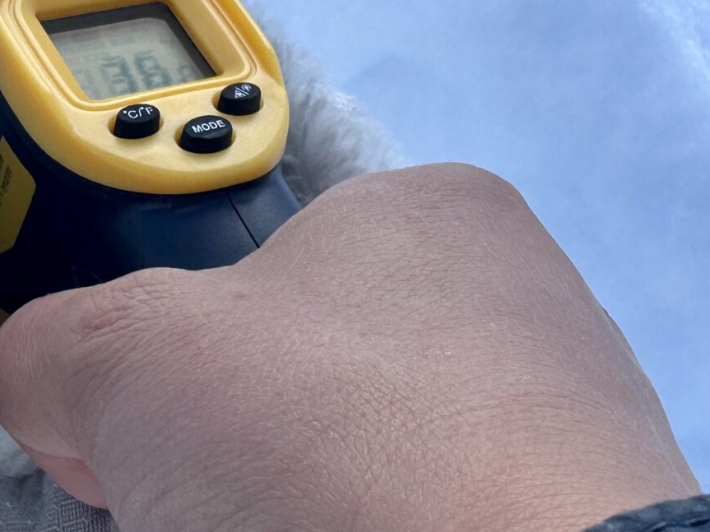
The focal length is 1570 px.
Prompt: How far does the spot at 447,518 lie from the point of view of this shot?
A) 40 millimetres B) 104 millimetres C) 64 millimetres D) 168 millimetres
Response: D) 168 millimetres

Prompt: How far away does the lcd display screen near 126,51 sit from the point where this was shot?
A) 82 millimetres B) 435 millimetres C) 143 millimetres D) 249 millimetres
Response: D) 249 millimetres

Prompt: From where the camera is, is the spot at 19,11 the more distant one compared to the spot at 105,394?
A) Yes B) No
Response: A) Yes

Prompt: What's the distance from my viewpoint to the yellow thermometer housing near 113,122?
A) 383 millimetres B) 234 millimetres
Response: B) 234 millimetres

Prompt: Depth reading at the spot at 394,486?
A) 36 millimetres B) 79 millimetres C) 17 millimetres D) 173 millimetres
Response: D) 173 millimetres

Prompt: dist the spot at 394,486 to the lcd display screen near 126,51?
A) 103 millimetres B) 186 millimetres
Response: A) 103 millimetres

